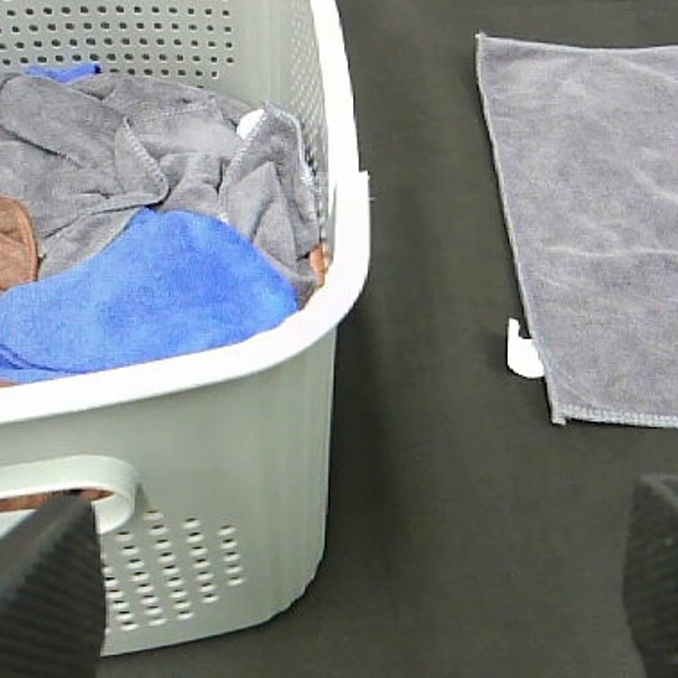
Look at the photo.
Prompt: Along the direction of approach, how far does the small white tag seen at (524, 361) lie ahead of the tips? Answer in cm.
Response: The small white tag seen at (524, 361) is 31.8 cm ahead.

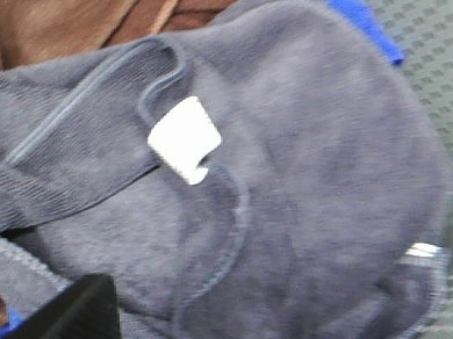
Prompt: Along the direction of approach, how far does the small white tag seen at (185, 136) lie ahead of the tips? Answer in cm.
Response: The small white tag seen at (185, 136) is 10.1 cm ahead.

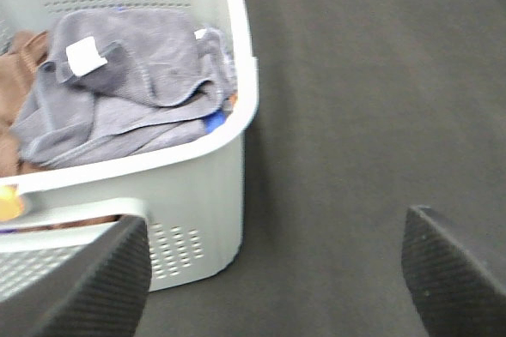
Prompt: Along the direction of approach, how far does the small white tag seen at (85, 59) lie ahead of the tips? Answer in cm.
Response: The small white tag seen at (85, 59) is 27.3 cm ahead.

